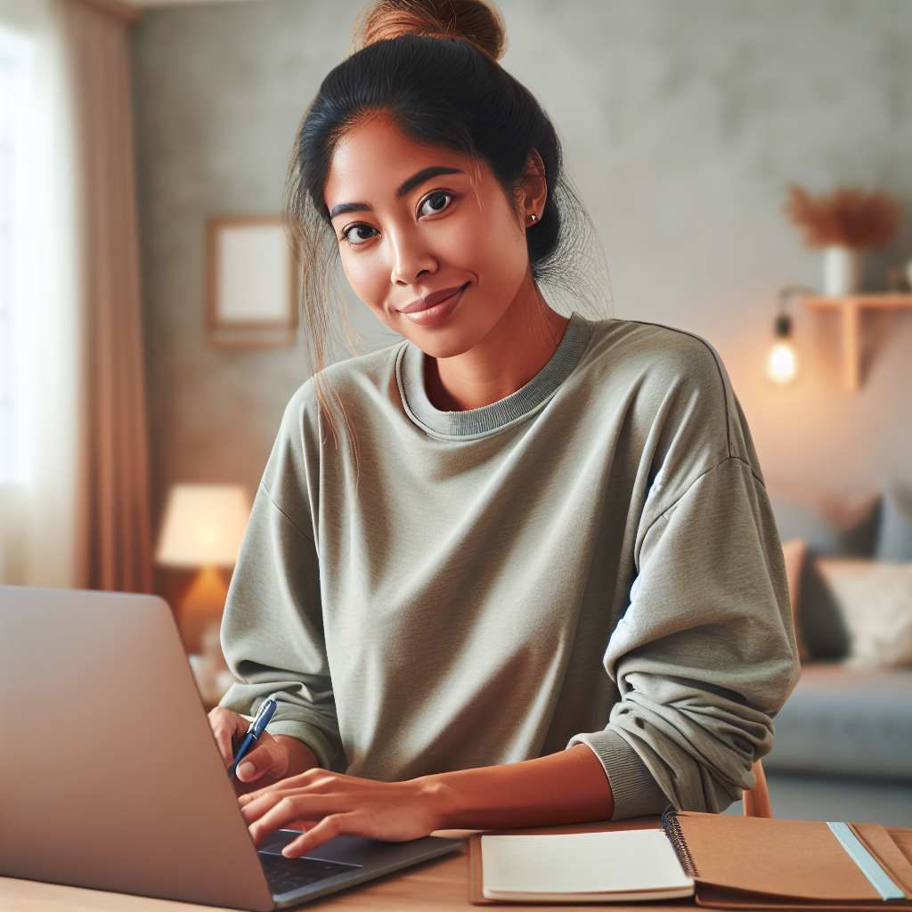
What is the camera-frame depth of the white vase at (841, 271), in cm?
348.0
